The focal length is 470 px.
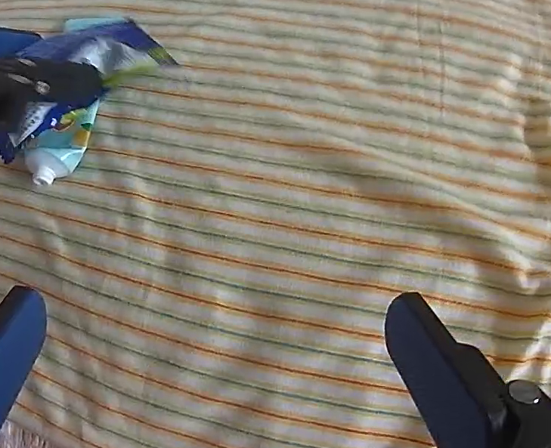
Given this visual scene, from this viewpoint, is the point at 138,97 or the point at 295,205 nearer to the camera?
the point at 295,205

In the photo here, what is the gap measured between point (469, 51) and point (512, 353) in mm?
145

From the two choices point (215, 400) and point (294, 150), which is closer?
point (215, 400)

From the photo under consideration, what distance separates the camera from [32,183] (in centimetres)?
20.7

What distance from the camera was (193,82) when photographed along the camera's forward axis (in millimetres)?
217

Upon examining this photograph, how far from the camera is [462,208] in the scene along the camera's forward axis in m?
0.182

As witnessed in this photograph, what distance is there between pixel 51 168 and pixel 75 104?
0.032 meters

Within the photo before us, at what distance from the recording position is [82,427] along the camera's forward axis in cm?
17.1

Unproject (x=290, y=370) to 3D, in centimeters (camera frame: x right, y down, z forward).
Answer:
(0.7, 5.6, 17.2)

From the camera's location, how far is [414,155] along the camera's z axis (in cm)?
19.5

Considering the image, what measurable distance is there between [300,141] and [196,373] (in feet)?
0.349

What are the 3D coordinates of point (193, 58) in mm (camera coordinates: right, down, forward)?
(-41, -83, 222)

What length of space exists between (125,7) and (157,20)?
0.086 ft

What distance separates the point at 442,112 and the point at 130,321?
0.165m

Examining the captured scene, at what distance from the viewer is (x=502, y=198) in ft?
0.605

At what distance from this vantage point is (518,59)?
207mm

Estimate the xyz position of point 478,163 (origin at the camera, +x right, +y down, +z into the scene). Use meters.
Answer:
(0.091, -0.024, 0.192)

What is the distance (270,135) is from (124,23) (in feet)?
0.340

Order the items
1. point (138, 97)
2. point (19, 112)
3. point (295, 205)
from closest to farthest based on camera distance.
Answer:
1. point (19, 112)
2. point (295, 205)
3. point (138, 97)

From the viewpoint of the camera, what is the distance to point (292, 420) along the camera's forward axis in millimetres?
167

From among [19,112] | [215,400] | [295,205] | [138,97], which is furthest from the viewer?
[138,97]

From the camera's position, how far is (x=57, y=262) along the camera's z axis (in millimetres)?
192

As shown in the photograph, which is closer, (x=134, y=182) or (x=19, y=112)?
(x=19, y=112)
